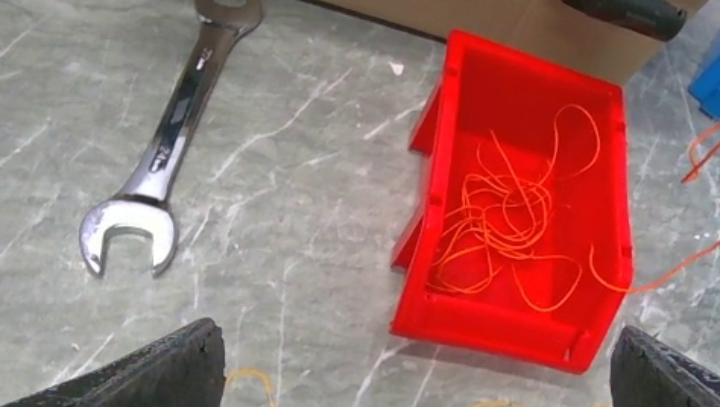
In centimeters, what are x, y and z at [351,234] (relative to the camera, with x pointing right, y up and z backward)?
(-0.4, -2.0, -40.7)

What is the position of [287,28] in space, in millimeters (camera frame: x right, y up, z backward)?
(-48, 120, -475)

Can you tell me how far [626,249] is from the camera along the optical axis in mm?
351

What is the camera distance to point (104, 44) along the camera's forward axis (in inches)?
17.07

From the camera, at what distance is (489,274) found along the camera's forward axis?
403 millimetres

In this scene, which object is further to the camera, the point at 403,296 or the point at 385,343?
the point at 385,343

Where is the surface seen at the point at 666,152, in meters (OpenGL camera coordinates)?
(0.247, 0.042, -0.507)

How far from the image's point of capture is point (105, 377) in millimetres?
109

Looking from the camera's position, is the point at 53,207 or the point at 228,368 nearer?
the point at 228,368

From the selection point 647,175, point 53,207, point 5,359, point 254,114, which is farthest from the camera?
point 647,175

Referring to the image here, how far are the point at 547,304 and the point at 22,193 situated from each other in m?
0.308

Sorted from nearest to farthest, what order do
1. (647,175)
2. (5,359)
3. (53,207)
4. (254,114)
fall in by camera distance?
1. (5,359)
2. (53,207)
3. (254,114)
4. (647,175)

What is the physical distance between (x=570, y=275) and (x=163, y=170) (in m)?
0.250

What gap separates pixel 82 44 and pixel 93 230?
129 millimetres

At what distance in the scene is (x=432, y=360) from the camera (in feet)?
1.239

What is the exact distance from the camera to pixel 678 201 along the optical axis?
1.588ft

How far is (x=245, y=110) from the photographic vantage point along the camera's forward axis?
434 millimetres

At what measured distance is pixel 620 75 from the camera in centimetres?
48.7

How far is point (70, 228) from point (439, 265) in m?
0.205

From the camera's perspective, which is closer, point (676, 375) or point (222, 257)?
point (676, 375)

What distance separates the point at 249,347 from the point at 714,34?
522mm

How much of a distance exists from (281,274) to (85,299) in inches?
3.98

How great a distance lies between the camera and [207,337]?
14.0cm
